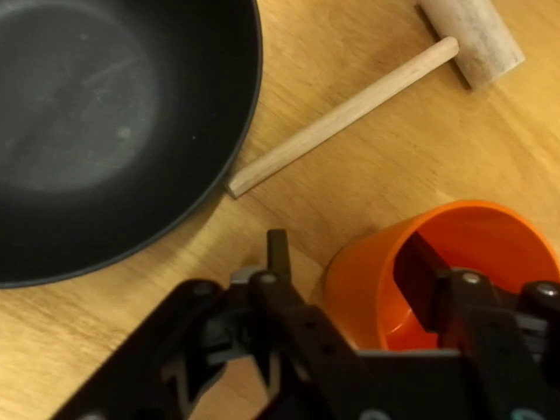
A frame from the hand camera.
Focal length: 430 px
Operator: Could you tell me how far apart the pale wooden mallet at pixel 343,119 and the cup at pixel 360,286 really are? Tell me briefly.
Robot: Approximately 9.8 cm.
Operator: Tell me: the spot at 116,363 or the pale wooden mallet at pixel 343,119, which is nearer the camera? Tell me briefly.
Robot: the spot at 116,363
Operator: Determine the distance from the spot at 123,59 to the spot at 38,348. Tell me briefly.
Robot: Approximately 14.6 cm.
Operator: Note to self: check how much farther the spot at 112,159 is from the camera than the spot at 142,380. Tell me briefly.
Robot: Something like 12.6 cm.
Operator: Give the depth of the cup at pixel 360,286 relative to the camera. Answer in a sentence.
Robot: It's 16.8 cm away.
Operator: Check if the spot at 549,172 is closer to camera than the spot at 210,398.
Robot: No
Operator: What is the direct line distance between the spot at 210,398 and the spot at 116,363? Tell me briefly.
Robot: approx 14.1 cm
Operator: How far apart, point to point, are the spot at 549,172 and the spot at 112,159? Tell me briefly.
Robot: Roughly 25.7 cm.
